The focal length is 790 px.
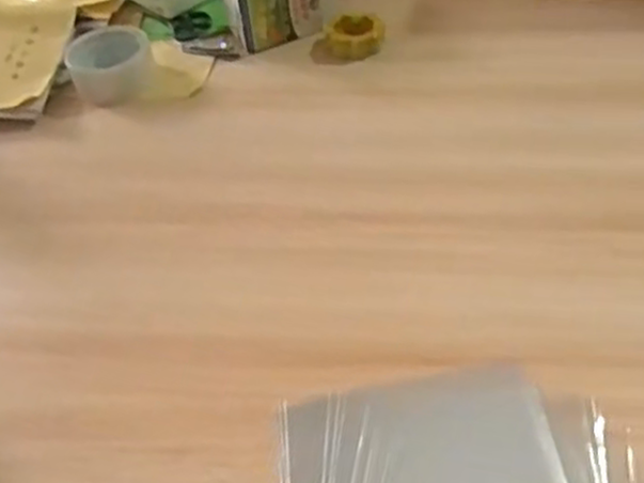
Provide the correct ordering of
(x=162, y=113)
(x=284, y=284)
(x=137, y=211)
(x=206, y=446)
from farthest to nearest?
(x=162, y=113) → (x=137, y=211) → (x=284, y=284) → (x=206, y=446)

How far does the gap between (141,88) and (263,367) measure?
0.394 meters

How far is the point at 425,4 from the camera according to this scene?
958 mm

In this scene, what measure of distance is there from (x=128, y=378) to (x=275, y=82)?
380mm

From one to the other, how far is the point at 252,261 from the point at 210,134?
0.598 ft

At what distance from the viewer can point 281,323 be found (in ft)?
2.216

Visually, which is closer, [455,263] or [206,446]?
[206,446]

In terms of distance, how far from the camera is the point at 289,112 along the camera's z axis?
84.1 centimetres

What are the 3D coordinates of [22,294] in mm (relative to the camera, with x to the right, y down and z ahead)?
(-260, 46, 708)

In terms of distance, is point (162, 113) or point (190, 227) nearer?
point (190, 227)

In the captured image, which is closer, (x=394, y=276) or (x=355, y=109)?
(x=394, y=276)

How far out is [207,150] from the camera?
818 mm

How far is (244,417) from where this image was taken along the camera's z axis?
61.8cm

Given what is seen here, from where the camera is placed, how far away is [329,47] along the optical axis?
0.899 metres

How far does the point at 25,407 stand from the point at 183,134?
333 mm

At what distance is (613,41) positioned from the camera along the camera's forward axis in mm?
878

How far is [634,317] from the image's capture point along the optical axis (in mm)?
625

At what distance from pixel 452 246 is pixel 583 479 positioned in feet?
0.840

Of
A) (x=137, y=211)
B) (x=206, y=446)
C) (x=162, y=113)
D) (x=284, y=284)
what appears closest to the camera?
(x=206, y=446)

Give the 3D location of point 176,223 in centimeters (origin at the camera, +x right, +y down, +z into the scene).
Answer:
(-13.7, -1.7, 75.9)

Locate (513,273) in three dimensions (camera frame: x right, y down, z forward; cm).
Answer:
(16.8, 2.8, 68.8)

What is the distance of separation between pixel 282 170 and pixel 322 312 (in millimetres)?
174

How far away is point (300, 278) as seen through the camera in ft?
2.302
